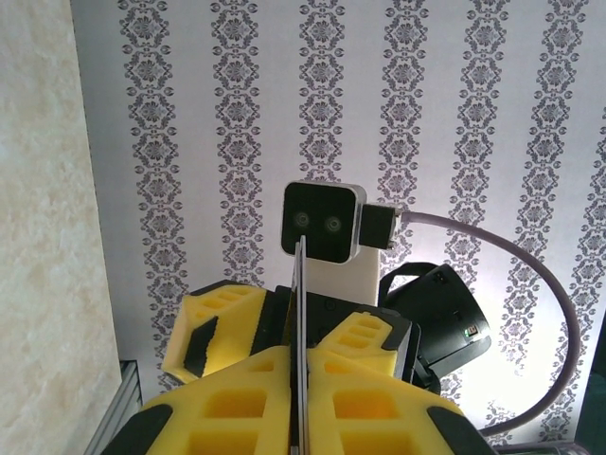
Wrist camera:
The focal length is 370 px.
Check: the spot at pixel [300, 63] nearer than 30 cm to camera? No
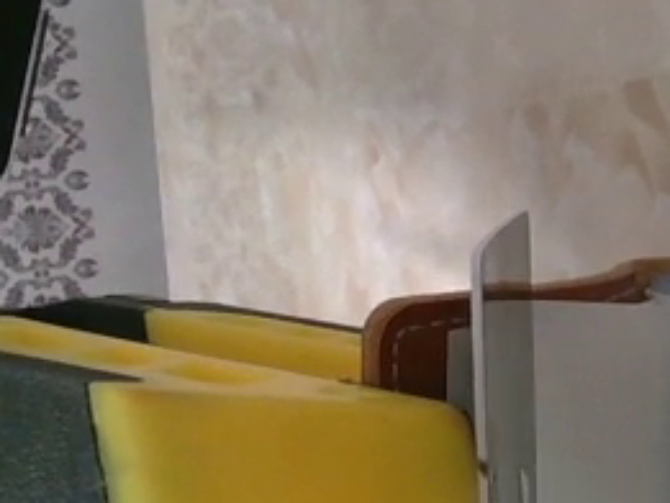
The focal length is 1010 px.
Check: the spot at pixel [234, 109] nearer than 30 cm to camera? No
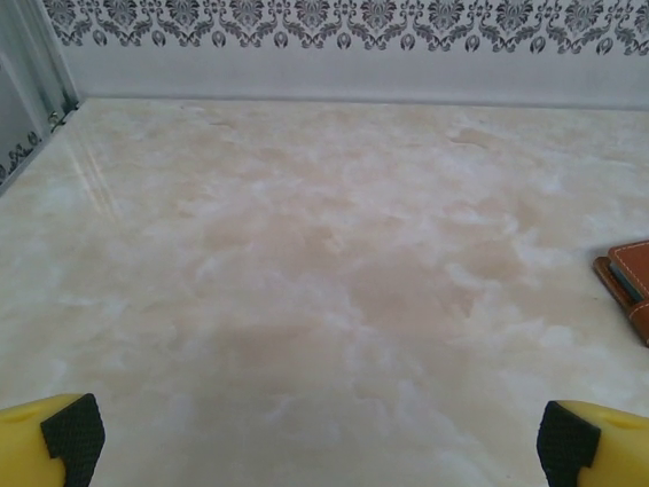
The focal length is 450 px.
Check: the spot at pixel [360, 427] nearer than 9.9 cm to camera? No
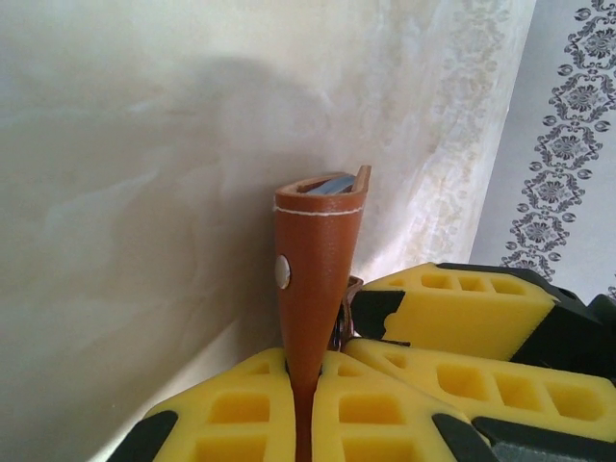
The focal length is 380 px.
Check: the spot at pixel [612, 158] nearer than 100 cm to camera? Yes
